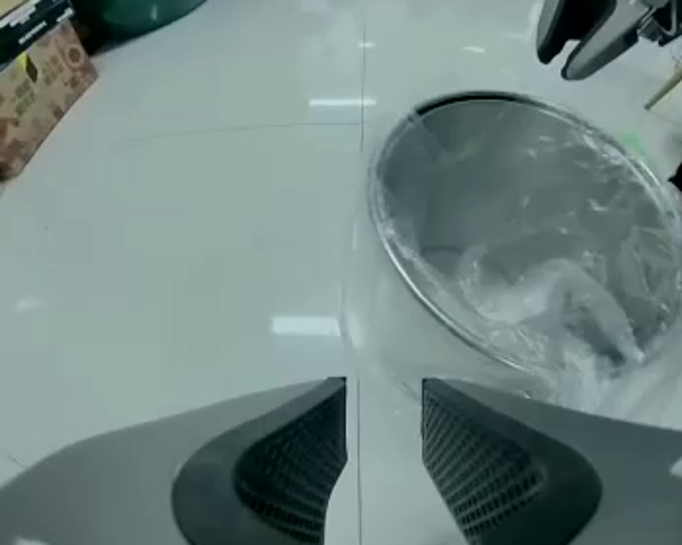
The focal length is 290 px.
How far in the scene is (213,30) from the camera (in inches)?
40.01

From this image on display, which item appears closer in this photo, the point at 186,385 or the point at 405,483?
the point at 405,483

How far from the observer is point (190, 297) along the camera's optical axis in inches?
18.83

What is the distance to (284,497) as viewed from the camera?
8.3cm

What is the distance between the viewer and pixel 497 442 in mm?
69

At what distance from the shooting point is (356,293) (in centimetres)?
45.4

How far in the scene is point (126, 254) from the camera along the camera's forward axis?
528 millimetres

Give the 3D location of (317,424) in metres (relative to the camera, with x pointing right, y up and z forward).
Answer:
(-0.009, -0.054, 0.101)

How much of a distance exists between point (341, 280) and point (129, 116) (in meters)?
0.87

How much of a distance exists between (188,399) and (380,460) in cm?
28.3

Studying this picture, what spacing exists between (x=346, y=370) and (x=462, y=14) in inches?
58.84

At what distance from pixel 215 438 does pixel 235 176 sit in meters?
0.60

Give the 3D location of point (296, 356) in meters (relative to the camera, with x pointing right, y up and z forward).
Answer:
(-0.066, -0.121, 0.424)

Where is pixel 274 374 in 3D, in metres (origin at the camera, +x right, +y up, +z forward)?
(-0.096, -0.145, 0.416)

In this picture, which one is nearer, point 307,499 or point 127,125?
point 307,499

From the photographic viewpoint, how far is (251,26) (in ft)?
3.25

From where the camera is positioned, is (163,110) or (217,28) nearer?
(163,110)

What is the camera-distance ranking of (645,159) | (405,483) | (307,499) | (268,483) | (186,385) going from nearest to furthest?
(268,483) → (307,499) → (405,483) → (186,385) → (645,159)

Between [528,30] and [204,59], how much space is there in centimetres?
137.2

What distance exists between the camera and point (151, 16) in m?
1.08

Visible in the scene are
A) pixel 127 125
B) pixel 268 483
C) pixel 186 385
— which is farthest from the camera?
pixel 127 125

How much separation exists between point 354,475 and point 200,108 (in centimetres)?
90.5

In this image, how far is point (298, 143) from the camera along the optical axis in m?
0.62
